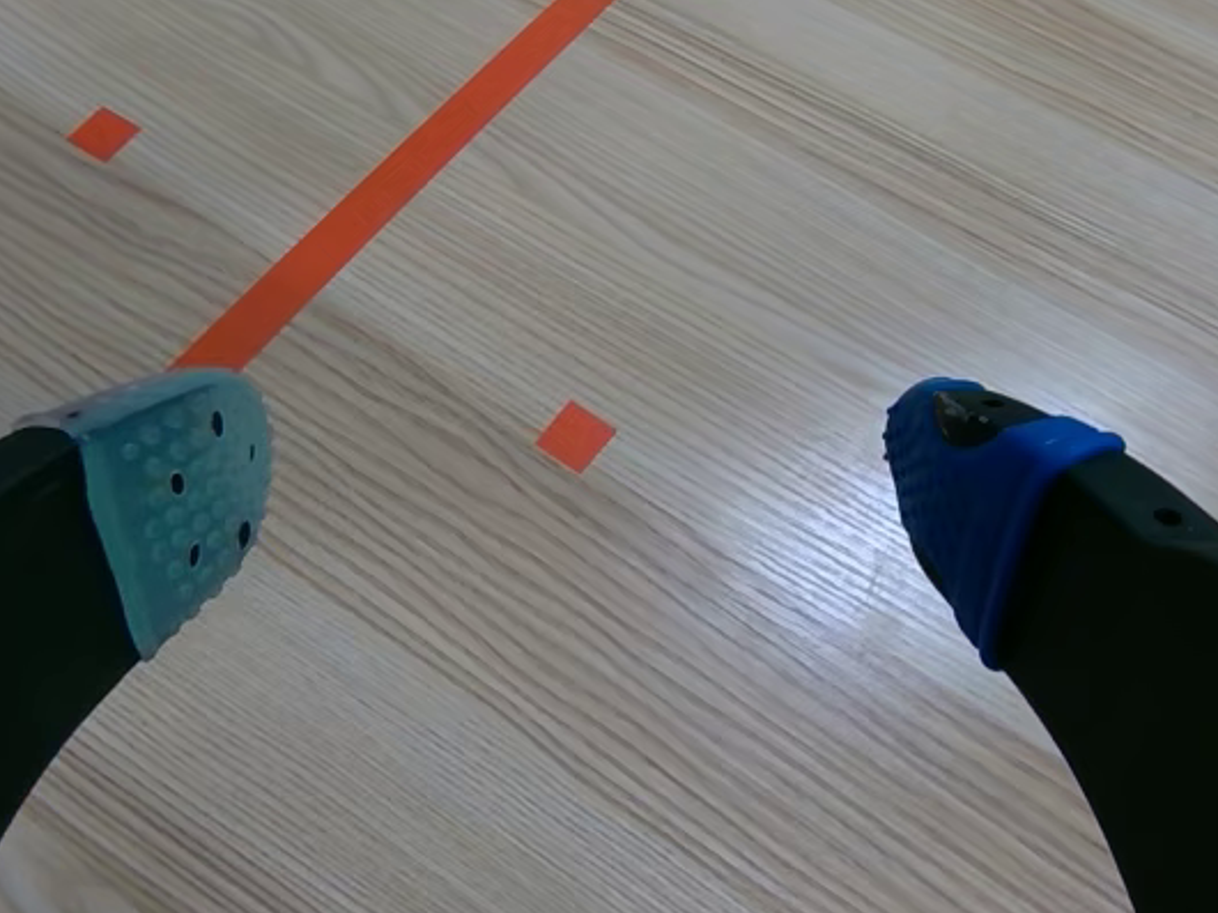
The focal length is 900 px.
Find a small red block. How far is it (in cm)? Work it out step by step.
Position in the image: (580, 435)
Opposite edges: (559, 461), (591, 413)
Apparent span = sqrt((591 - 559)^2 + (461 - 413)^2) = 58 px
Actual span ≈ 2.0 cm
Depth = focal length * actual span / apparent span = 900 * 2.0 / 58 = 31.0 cm
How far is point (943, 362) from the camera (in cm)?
33.6
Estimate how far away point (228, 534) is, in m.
0.107
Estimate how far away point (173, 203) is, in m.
0.330
